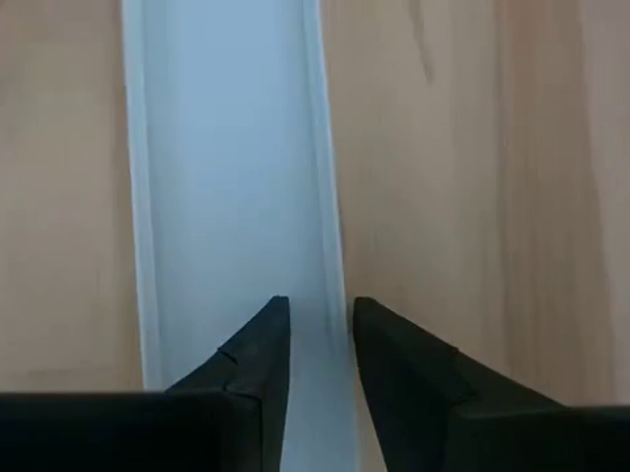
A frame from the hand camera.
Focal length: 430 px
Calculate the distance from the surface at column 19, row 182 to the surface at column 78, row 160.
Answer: 0.7 inches
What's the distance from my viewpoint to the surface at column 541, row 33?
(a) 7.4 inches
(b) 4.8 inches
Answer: (b) 4.8 inches
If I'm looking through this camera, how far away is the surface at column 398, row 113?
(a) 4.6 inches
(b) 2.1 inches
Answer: (a) 4.6 inches
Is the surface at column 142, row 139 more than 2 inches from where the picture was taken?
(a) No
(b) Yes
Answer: (b) Yes
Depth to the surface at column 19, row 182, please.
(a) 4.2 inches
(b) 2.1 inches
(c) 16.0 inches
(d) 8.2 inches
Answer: (a) 4.2 inches
